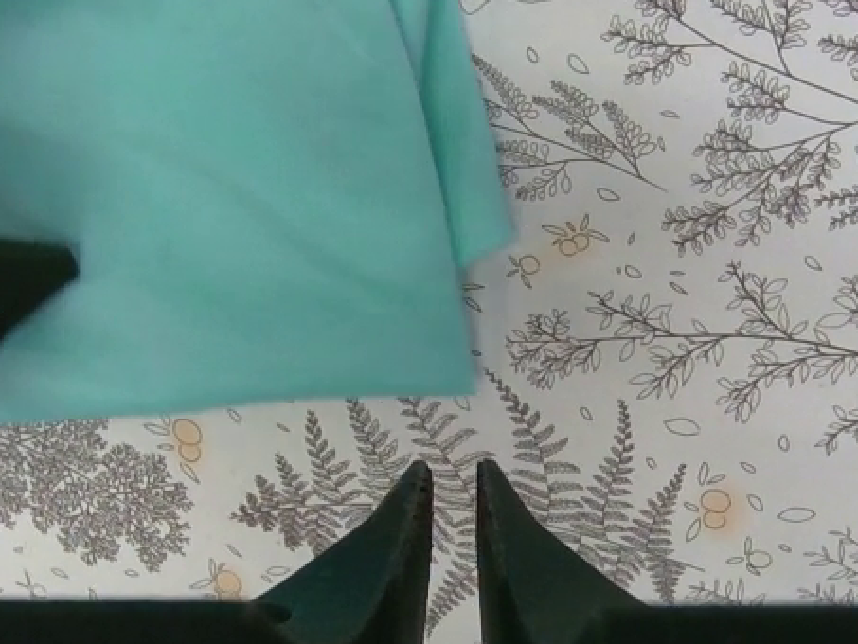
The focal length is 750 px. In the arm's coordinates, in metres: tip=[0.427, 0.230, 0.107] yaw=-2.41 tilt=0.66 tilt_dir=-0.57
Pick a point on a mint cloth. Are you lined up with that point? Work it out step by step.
Mint cloth: pixel (224, 107)
Going straight down, the gripper lands at: (515, 375)
Offset right in the picture ~ -0.088 m
Offset up in the picture ~ 0.082 m
Picture right, in the arm's axes = (cos(yaw), sin(yaw)) = (cos(-2.41), sin(-2.41)) = (-0.744, -0.668)
Picture up, in the arm's axes = (-sin(yaw), cos(yaw)) = (0.668, -0.744)
Move = offset right * picture right + offset up * picture up = -0.088 * (-0.744, -0.668) + 0.082 * (0.668, -0.744) = (0.120, -0.002) m
New position = tip + move = (0.427, 0.230) + (0.120, -0.002) = (0.547, 0.228) m
Length of the move = sqrt(0.120**2 + (-0.002)**2) = 0.120 m
Lined up (within 0.02 m)? 0.120 >= 0.02, so no
